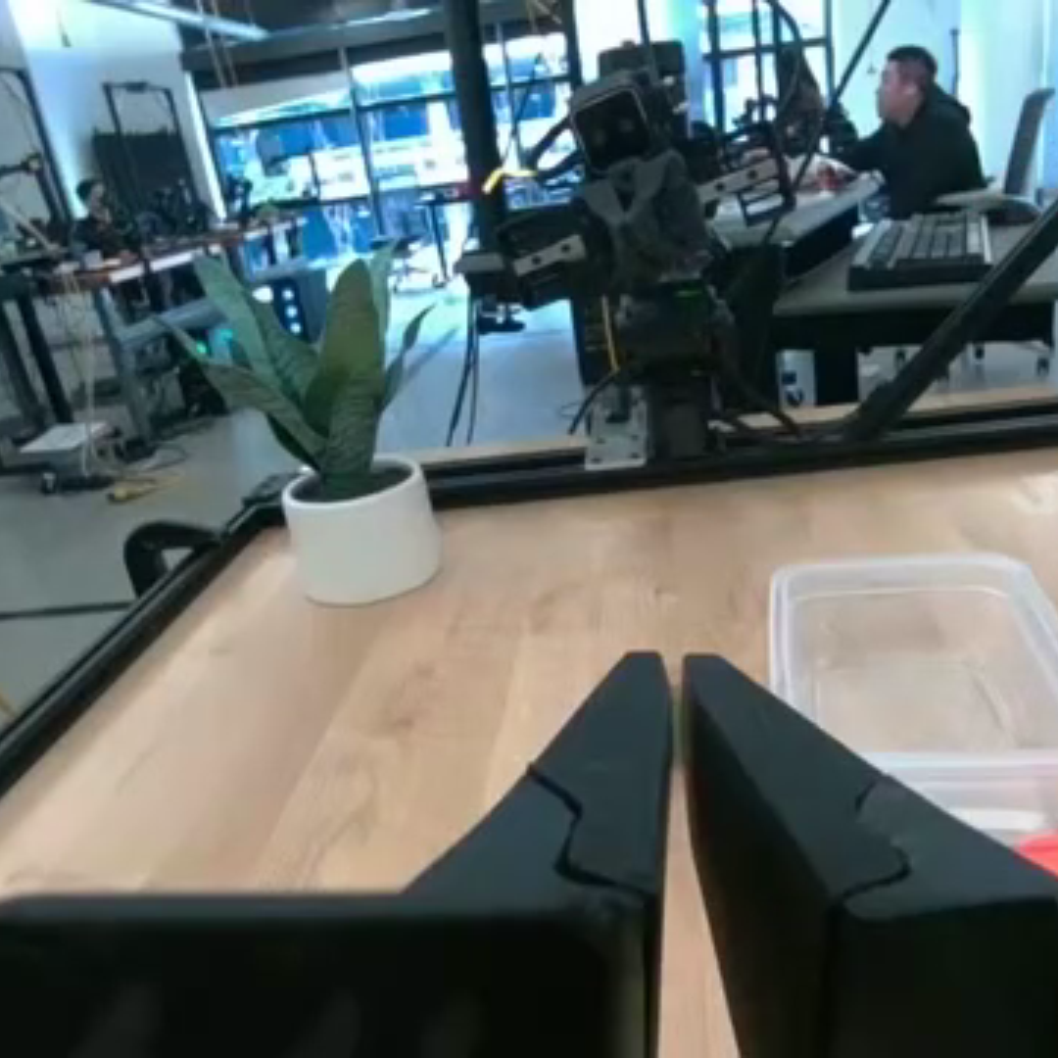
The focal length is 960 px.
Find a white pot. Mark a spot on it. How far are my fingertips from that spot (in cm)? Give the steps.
Where the fingertips would meet: at (680, 704), depth: about 11.0 cm
White pot: at (365, 542), depth: about 61.8 cm
Ahead = object depth - fingertip depth = 61.8 - 11.0 = 50.8 cm
Right of the fingertips: about -15.7 cm
Down from the fingertips: about -1.6 cm
Total distance = sqrt(ahead^2 + right^2 + down^2) = sqrt(50.8^2 + (-15.7)^2 + (-1.6)^2) = 53.2 cm
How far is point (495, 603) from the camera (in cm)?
60.4
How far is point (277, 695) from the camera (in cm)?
53.3
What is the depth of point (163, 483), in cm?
368.4
